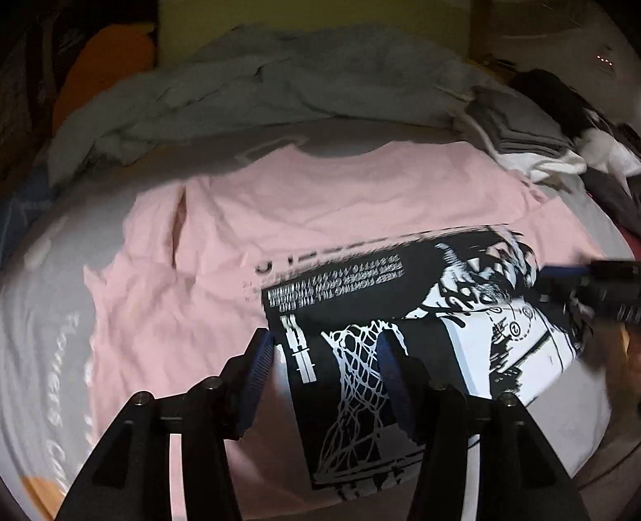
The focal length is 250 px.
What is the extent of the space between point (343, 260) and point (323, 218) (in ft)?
0.197

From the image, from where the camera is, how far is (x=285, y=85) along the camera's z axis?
429mm

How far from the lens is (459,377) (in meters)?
0.101

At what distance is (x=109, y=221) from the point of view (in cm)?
22.2

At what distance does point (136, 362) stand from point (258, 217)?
146 mm

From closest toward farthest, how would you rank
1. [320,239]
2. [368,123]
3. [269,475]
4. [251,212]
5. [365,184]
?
[269,475]
[320,239]
[251,212]
[365,184]
[368,123]

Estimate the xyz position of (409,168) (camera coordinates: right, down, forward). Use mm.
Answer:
(105, -111, 276)

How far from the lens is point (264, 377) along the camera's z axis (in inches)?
3.95

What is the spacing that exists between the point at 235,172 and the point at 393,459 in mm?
298

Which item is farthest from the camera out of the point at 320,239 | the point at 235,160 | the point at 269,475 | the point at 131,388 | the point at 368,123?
the point at 368,123

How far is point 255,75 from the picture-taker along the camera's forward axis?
442mm

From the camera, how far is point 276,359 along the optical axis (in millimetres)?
116

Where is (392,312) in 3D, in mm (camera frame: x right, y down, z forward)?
(41, 29, 139)

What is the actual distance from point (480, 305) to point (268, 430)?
0.473 ft

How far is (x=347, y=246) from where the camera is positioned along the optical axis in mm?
169

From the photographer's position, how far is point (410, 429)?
66 mm

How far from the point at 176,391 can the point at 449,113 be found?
0.604 m

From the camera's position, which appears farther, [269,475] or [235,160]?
[235,160]

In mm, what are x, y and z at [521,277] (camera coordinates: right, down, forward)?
(157, 12, 153)

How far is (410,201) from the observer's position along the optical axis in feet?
0.740

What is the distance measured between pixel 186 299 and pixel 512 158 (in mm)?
430

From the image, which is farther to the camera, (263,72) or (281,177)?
(263,72)

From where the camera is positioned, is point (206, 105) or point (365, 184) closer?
point (365, 184)
